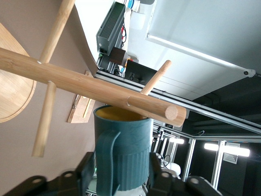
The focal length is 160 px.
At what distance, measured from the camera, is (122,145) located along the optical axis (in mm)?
152

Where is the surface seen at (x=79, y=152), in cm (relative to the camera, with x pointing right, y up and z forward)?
(-37.6, -37.8, 113.9)

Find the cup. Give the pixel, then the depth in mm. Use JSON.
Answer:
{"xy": [122, 153], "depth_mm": 153}

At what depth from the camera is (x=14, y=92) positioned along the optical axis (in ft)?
1.008

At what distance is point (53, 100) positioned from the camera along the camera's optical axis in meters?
0.177

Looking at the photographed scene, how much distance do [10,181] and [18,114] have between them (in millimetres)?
195

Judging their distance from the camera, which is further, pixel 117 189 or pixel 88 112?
pixel 88 112

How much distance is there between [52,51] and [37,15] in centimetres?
20.1

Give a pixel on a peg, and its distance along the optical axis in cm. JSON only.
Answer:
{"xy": [154, 77], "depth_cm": 21.2}

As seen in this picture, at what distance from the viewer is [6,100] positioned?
0.294m

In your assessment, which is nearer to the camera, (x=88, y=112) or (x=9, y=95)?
(x=9, y=95)

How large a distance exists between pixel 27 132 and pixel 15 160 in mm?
71

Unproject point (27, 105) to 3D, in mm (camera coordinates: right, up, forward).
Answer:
(-248, -13, 371)

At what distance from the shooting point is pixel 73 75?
0.177 m

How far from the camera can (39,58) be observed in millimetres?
180

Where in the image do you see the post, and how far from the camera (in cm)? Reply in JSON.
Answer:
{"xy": [89, 88], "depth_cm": 17.5}

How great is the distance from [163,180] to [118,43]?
947 millimetres

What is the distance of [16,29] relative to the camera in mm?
274

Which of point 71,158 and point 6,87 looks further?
point 71,158

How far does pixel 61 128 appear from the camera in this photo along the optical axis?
626mm
